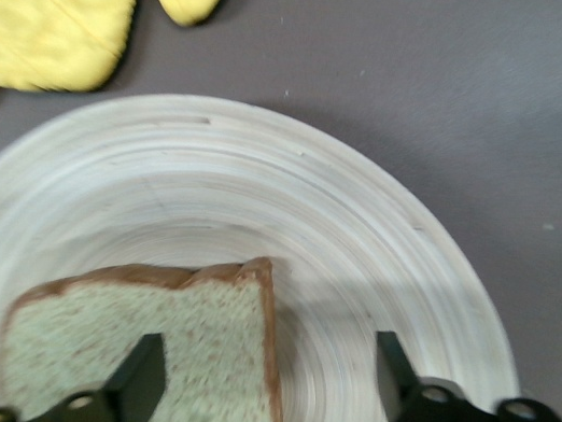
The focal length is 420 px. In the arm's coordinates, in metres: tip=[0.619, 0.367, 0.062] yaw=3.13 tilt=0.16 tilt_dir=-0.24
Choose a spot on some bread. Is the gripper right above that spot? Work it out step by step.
Bread: pixel (69, 332)
Going straight down, the gripper lands at: (292, 298)
Gap right in the picture ≈ -0.104 m
Gap up in the picture ≈ -0.008 m
Picture right, in the arm's axes = (cos(yaw), sin(yaw)) = (cos(3.13), sin(3.13)) = (-1.000, 0.012)
Picture up, in the arm's axes = (-sin(yaw), cos(yaw)) = (-0.012, -1.000)
Move = gap right * picture right + gap up * picture up = -0.104 * (-1.000, 0.012) + (-0.008) * (-0.012, -1.000) = (0.104, 0.007) m
New position = tip + move = (0.619, 0.367) + (0.104, 0.007) = (0.723, 0.374) m
Distance to move = sqrt(0.104^2 + 0.007^2) = 0.104 m
Lined up (within 0.02 m)? 0.104 >= 0.02, so no
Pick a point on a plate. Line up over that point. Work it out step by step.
Plate: pixel (164, 180)
Going straight down, the gripper lands at: (292, 298)
Gap right in the picture ≈ -0.063 m
Gap up in the picture ≈ 0.063 m
Picture right, in the arm's axes = (cos(yaw), sin(yaw)) = (cos(3.13), sin(3.13)) = (-1.000, 0.012)
Picture up, in the arm's axes = (-sin(yaw), cos(yaw)) = (-0.012, -1.000)
Move = gap right * picture right + gap up * picture up = -0.063 * (-1.000, 0.012) + 0.063 * (-0.012, -1.000) = (0.062, -0.064) m
New position = tip + move = (0.619, 0.367) + (0.062, -0.064) = (0.681, 0.303) m
Distance to move = sqrt(0.062^2 + (-0.064)^2) = 0.089 m
Lined up to begin with (within 0.02 m)? 0.089 >= 0.02, so no
